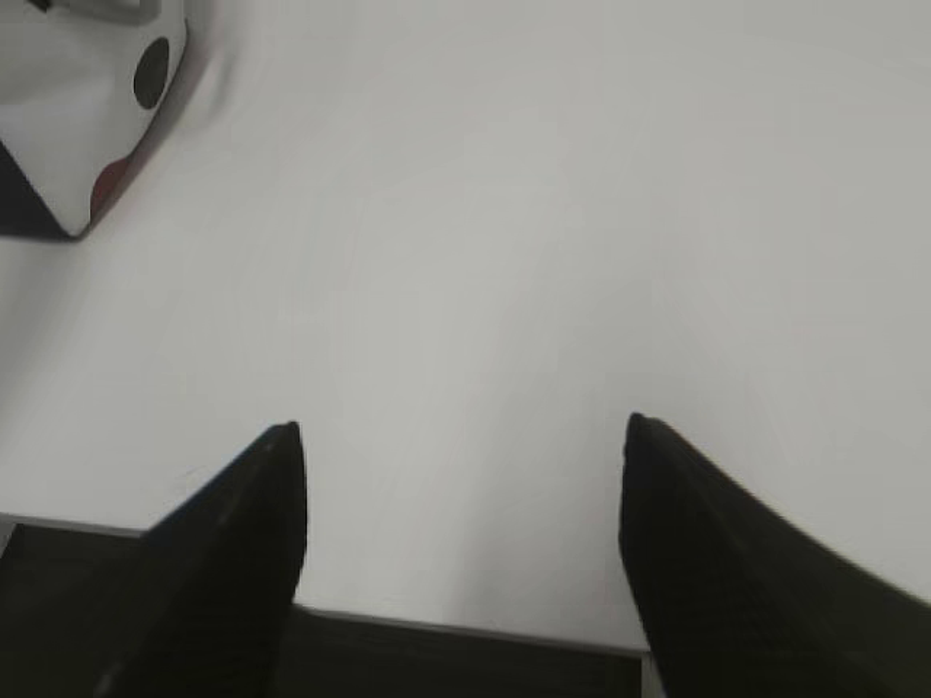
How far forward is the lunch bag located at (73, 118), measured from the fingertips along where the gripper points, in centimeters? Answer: Along the tool axis, the lunch bag located at (73, 118) sits beyond the tool tip by 33.8 centimetres.
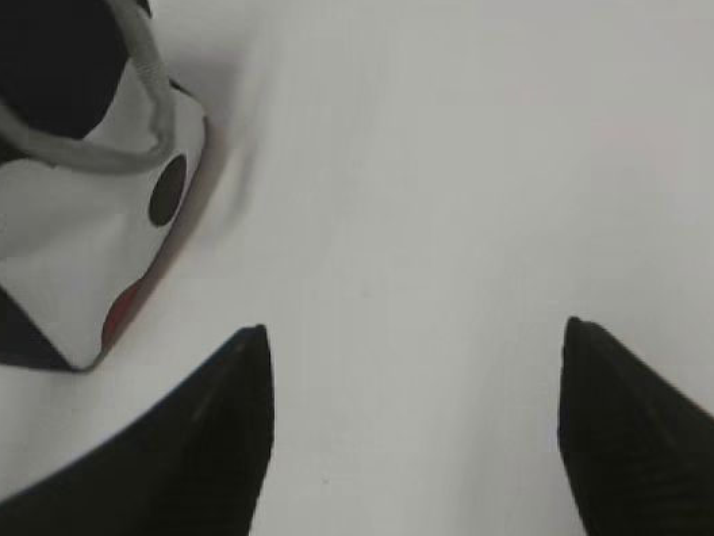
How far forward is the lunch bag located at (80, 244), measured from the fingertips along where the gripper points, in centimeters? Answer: Along the tool axis, the lunch bag located at (80, 244) sits beyond the tool tip by 24.0 centimetres.
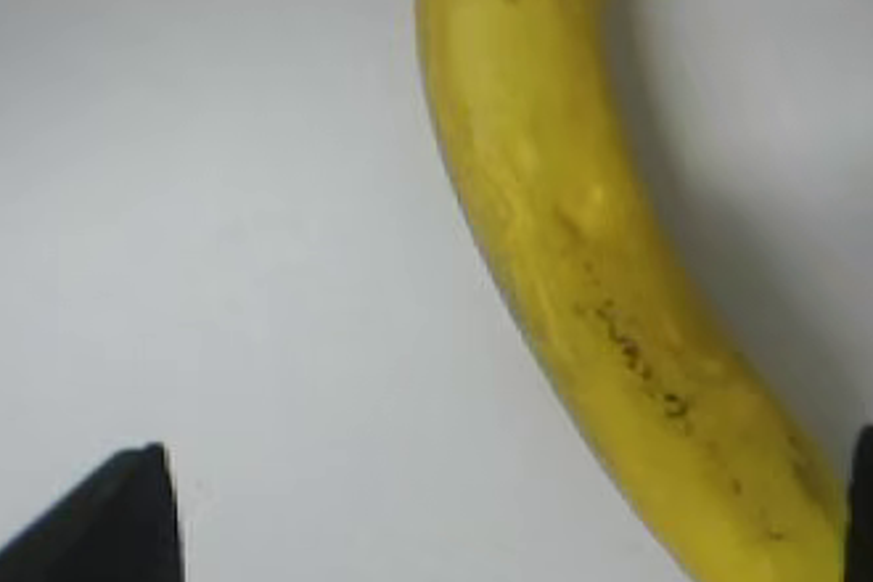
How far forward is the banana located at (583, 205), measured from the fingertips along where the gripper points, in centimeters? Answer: Along the tool axis, the banana located at (583, 205) sits beyond the tool tip by 11.9 centimetres.
